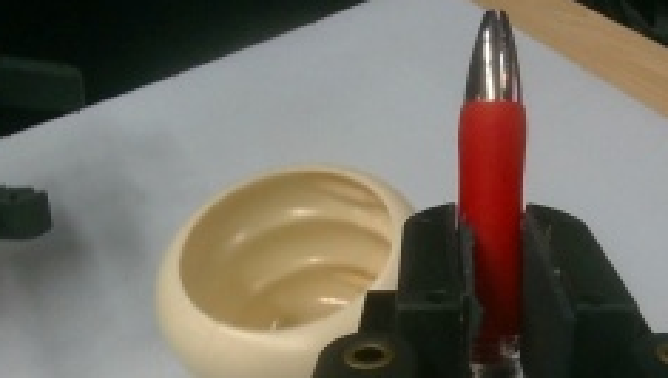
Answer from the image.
- In this picture, how far from the camera is the spot at 44,194? Measure in centimeters. Just the number.
= 27.6
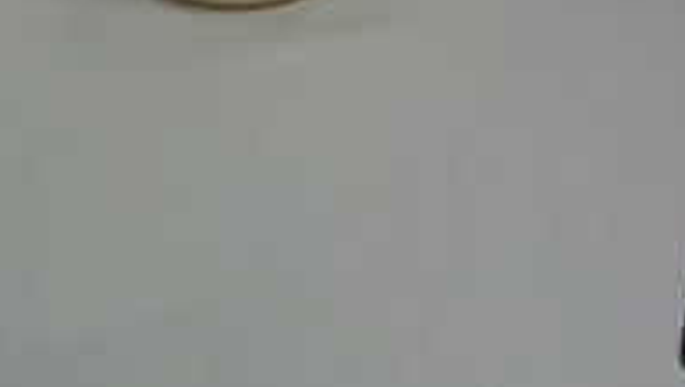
- In this picture, how far from the camera is the spot at 512,342? Measure in centimeters. Just the number.
= 21.5
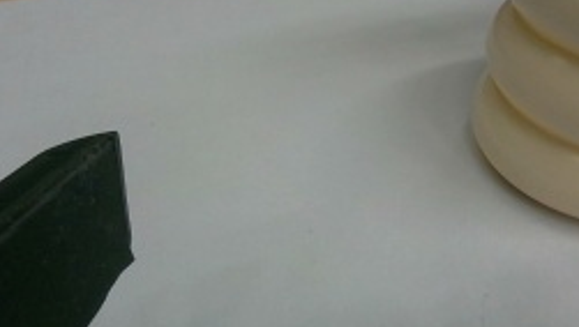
- In this picture, how far from the camera is the spot at 508,173? Measure in centimeters. Just the number.
= 19.5
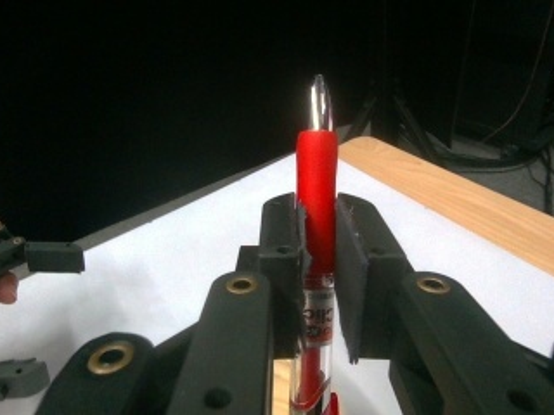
- In this picture, how far from the camera is the spot at 392,161? Measure in centimeters. Just the number.
= 51.6
